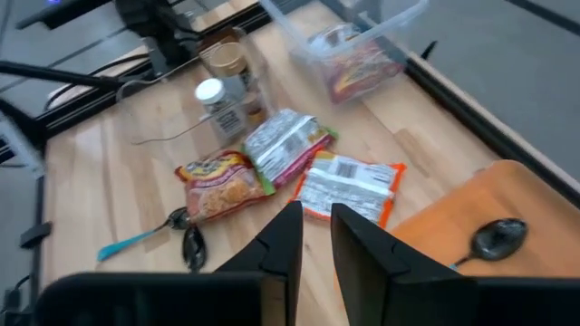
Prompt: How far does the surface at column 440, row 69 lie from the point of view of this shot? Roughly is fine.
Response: 1.61 meters.

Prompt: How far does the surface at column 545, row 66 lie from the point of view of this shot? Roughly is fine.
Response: 1.46 meters.

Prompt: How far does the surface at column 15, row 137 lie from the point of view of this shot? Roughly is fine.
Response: 0.61 meters.

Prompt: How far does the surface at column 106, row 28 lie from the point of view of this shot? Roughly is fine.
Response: 2.78 meters.

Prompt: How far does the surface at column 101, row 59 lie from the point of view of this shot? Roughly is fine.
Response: 2.49 meters.

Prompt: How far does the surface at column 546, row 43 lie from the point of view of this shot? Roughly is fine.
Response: 1.53 meters.

